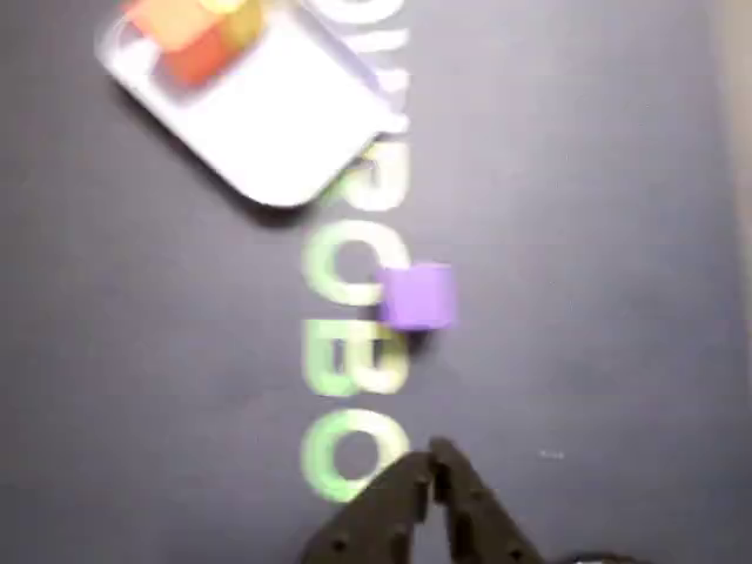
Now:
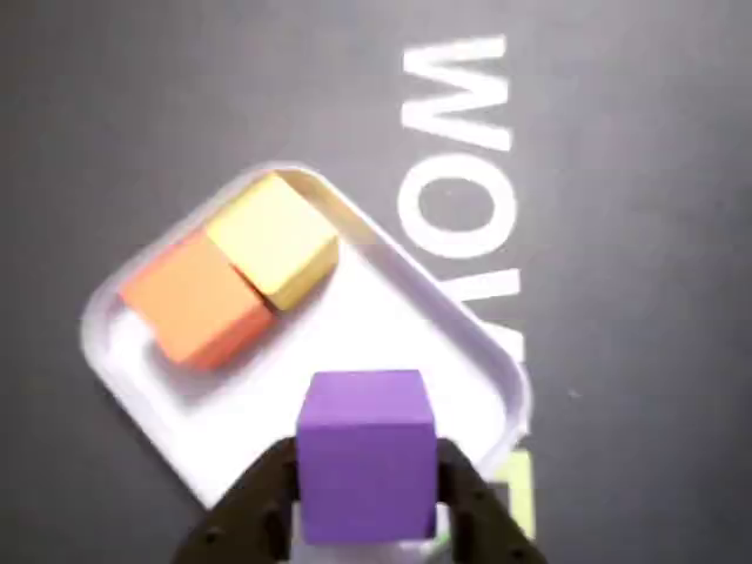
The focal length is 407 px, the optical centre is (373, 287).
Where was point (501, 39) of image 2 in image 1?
out of view
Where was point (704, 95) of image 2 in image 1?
out of view
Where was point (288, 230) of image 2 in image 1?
out of view
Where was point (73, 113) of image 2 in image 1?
out of view
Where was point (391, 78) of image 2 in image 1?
out of view
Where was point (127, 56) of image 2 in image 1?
out of view
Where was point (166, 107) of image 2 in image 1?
out of view
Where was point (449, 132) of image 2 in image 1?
out of view
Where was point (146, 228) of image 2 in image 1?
out of view
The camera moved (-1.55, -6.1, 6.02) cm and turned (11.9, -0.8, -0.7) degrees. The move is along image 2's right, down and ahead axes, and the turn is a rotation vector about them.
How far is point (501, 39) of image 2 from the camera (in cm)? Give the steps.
Match in image 1: out of view, so can't triangulate
Estimated depth: about 13.7 cm
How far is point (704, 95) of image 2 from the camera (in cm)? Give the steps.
Match in image 1: out of view, so can't triangulate
Estimated depth: about 13.6 cm
